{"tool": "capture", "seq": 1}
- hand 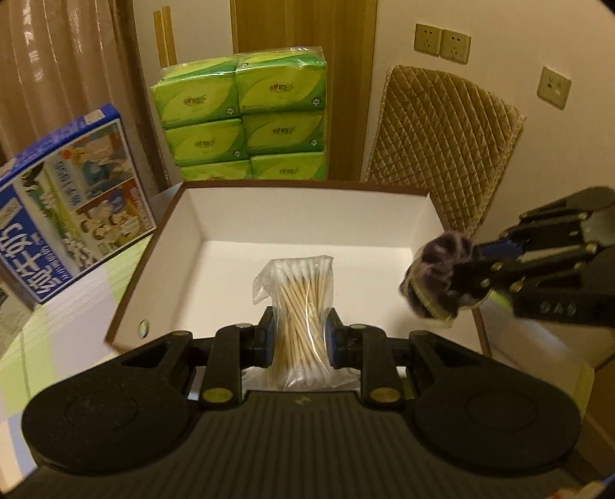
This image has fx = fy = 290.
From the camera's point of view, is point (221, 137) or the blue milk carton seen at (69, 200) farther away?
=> Point (221, 137)
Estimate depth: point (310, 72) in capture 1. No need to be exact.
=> ~35 cm
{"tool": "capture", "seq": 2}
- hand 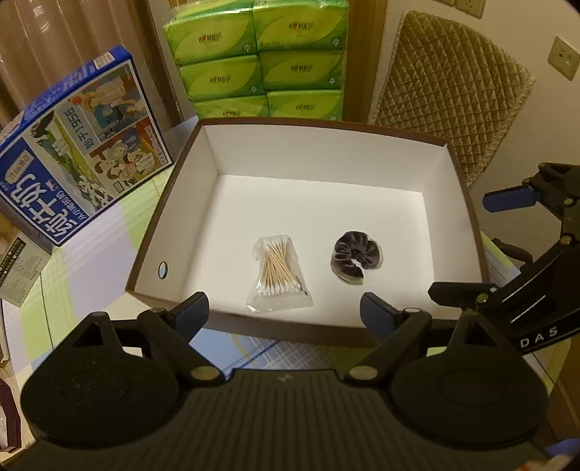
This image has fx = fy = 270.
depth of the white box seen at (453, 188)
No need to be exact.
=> ~29 cm
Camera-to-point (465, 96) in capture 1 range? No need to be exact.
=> ~61 cm
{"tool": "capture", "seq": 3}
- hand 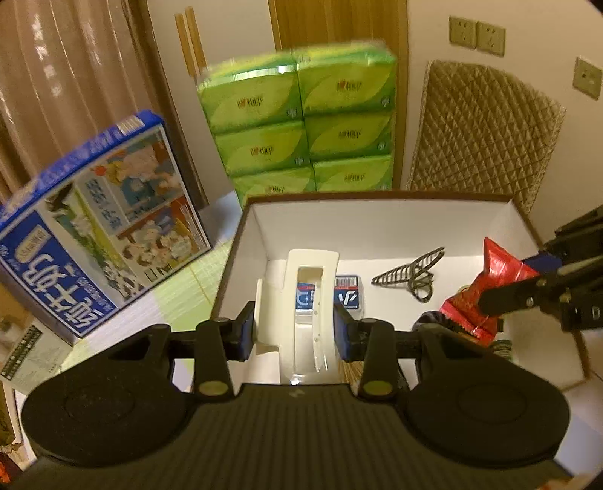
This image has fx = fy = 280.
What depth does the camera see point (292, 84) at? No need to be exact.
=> ~32 cm
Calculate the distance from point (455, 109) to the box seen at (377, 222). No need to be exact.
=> ~59 cm
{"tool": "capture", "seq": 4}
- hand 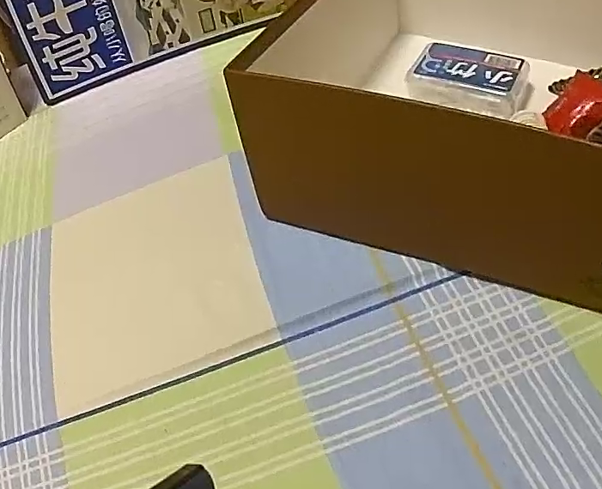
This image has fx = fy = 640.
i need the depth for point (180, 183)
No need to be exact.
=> ~45 cm
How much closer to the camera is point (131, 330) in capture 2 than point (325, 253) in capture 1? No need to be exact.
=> 34 cm
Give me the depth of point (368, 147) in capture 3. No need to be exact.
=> ~40 cm
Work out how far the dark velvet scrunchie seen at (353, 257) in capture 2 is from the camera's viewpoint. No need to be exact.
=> ~33 cm
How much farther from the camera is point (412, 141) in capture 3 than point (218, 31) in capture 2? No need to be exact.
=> 55 cm
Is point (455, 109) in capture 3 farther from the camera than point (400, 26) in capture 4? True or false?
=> True
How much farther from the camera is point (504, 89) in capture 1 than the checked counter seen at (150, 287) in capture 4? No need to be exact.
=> 14 cm
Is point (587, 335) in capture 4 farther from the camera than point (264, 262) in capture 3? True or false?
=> False
